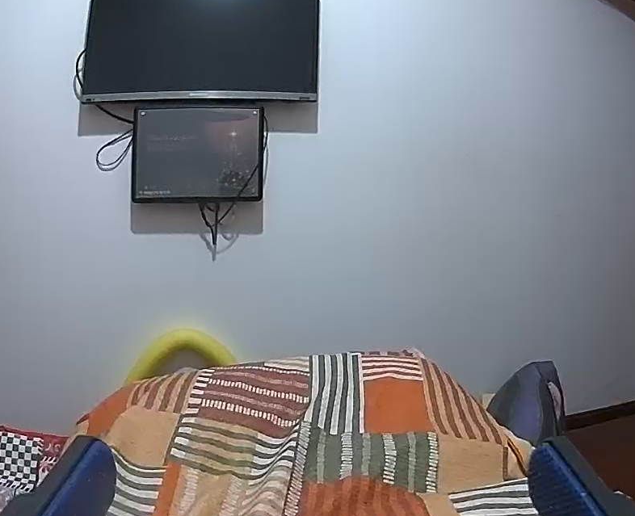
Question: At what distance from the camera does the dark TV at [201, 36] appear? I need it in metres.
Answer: Roughly 1.373 metres from the viewpoint.

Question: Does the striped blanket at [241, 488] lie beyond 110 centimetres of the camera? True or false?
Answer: False.

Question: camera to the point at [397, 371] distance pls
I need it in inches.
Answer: The depth is 36.7 inches.

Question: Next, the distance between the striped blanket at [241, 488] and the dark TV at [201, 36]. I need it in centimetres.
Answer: roughly 127.0 centimetres

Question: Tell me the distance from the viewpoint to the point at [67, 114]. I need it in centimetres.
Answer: It's about 137.0 centimetres away.

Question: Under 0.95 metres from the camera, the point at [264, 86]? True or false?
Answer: False.

